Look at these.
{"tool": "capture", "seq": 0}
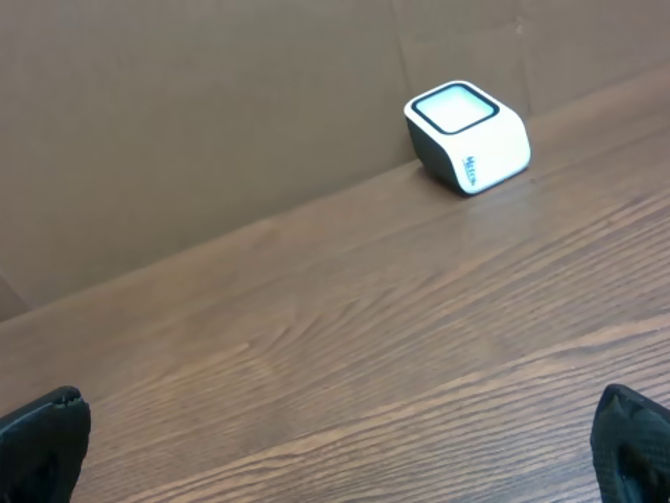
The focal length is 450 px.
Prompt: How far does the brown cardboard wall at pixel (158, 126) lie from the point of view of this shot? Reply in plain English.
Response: The brown cardboard wall at pixel (158, 126) sits 57.8 cm from the camera.

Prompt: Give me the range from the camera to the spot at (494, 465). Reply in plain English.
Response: From the viewpoint of this photo, the spot at (494, 465) is 24.5 cm away.

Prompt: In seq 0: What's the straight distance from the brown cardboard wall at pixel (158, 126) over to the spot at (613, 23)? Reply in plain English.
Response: The direct distance between the brown cardboard wall at pixel (158, 126) and the spot at (613, 23) works out to 59.0 cm.

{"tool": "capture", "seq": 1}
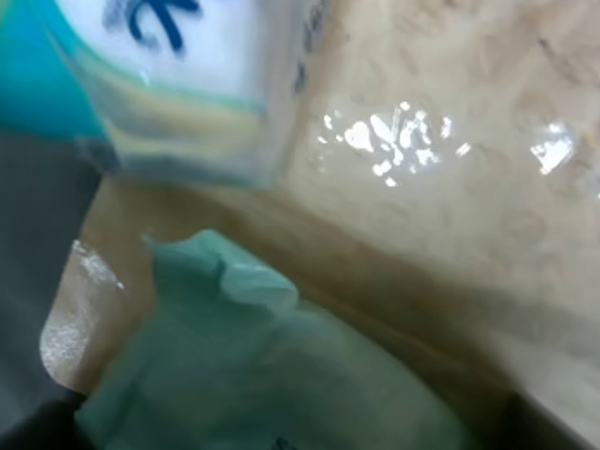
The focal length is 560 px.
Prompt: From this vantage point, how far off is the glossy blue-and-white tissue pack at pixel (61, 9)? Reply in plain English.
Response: Looking through the camera, the glossy blue-and-white tissue pack at pixel (61, 9) is about 5.1 cm away.

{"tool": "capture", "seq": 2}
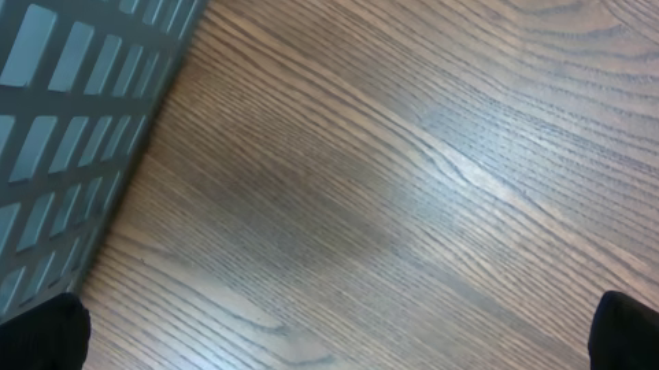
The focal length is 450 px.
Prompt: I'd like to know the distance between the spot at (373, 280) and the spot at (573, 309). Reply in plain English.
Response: The direct distance between the spot at (373, 280) and the spot at (573, 309) works out to 13.3 cm.

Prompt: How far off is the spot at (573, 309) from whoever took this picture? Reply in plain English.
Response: The depth at the spot at (573, 309) is 29.7 cm.

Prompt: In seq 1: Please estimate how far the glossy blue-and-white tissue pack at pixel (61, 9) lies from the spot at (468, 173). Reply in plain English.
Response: A string stretched from the glossy blue-and-white tissue pack at pixel (61, 9) to the spot at (468, 173) would measure 5.5 cm.

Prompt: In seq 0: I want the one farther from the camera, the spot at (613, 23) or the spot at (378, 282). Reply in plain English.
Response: Comparing the spot at (613, 23) with the spot at (378, 282), the object at greater depth is the spot at (613, 23).

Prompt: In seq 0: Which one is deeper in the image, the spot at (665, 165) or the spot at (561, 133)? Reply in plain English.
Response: As for the spot at (561, 133) and the spot at (665, 165), the farther away is the spot at (561, 133).

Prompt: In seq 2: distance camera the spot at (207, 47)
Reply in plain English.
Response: From the lens, the spot at (207, 47) is about 29.3 cm away.

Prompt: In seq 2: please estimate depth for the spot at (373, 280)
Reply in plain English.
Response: The camera is separated from the spot at (373, 280) by 30.4 cm.

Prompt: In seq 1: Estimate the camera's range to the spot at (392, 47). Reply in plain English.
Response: The depth of the spot at (392, 47) is 7.6 cm.

